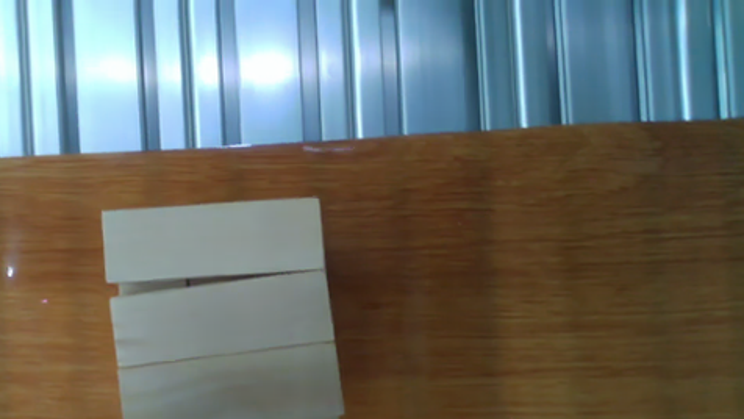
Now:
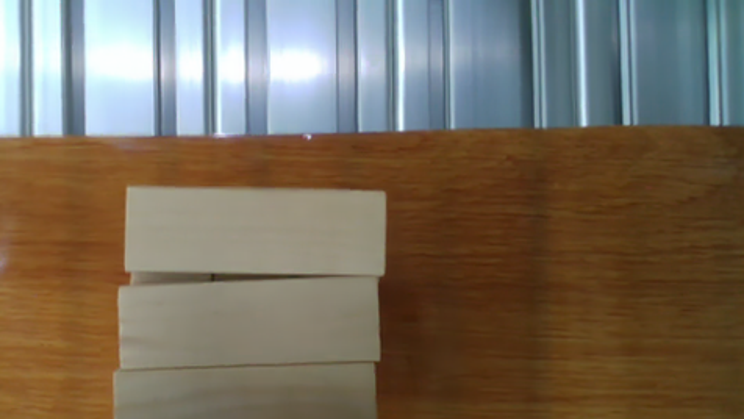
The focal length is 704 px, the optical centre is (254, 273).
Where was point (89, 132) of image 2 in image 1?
[83, 146]
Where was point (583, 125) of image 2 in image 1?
[523, 123]
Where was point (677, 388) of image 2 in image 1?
[615, 359]
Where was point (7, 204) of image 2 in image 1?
[13, 218]
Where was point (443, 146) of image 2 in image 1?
[397, 150]
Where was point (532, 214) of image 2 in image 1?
[479, 209]
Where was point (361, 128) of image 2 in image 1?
[324, 131]
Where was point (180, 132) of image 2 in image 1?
[163, 141]
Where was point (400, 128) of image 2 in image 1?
[359, 131]
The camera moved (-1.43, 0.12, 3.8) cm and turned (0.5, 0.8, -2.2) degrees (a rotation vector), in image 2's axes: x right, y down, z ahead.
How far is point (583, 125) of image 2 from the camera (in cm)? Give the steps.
Match in image 1: (523, 123)
Lens distortion: small
Corrected for the turn = (523, 123) rotated by (-0.5, -0.8, 2.2) degrees = (517, 140)
Shift in x = 517 - 583 = -66 px
Pixels from centre = 517 - 254 = 263 px
Depth = (focal length × move right - pixels from centre × move ahead) / shift = (704 × (-1.43) - 263 × 3.8) / (-66) = (-1006.72 - 999.4) / (-66) = -2006.12 / (-66) = 30.4 cm
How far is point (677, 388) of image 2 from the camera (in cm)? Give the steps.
Match in image 1: (615, 359)
Lens distortion: small
Corrected for the turn = (615, 359) rotated by (-0.5, -0.8, 2.2) degrees = (599, 378)
Shift in x = 599 - 677 = -78 px
Pixels from centre = 599 - 254 = 345 px
Depth = (focal length × move right - pixels from centre × move ahead) / shift = (704 × (-1.43) - 345 × 3.8) / (-78) = (-1006.72 - 1311) / (-78) = -2317.72 / (-78) = 29.7 cm
